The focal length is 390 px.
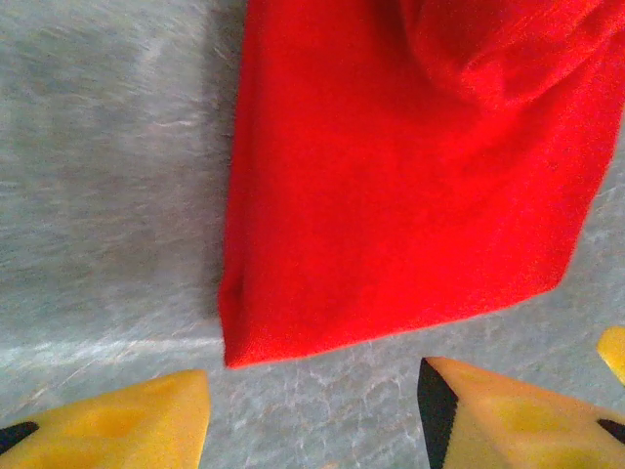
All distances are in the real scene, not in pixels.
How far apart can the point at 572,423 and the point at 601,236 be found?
0.254m

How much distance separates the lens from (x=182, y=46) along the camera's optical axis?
10.2cm

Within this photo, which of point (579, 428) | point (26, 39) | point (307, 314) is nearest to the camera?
point (579, 428)

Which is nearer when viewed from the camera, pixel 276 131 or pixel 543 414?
pixel 543 414

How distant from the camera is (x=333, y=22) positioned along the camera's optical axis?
0.108m

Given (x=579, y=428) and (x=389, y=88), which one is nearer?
(x=579, y=428)

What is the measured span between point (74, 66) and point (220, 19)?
3.9 cm

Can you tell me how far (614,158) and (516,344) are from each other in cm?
13.0

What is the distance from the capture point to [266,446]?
168 millimetres

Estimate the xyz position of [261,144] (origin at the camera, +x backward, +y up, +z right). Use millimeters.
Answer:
(-110, 26, -13)

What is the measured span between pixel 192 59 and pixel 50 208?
2.16 inches

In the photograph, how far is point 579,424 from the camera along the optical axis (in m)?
0.062

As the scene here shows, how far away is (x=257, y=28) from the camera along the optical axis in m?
0.102

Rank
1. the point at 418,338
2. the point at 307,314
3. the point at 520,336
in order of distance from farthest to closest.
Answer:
the point at 520,336, the point at 418,338, the point at 307,314

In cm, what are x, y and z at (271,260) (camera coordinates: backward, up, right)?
(-12.0, -0.8, -1.1)

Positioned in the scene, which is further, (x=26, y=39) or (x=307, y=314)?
(x=307, y=314)

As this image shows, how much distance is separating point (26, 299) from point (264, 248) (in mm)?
66

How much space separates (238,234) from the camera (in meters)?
0.120

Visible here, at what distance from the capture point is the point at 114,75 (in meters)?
0.097

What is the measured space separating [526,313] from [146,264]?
0.232 m

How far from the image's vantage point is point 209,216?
121 mm

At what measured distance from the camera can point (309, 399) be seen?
0.171m

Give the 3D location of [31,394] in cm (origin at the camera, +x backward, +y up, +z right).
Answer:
(-11.3, -4.7, -8.2)
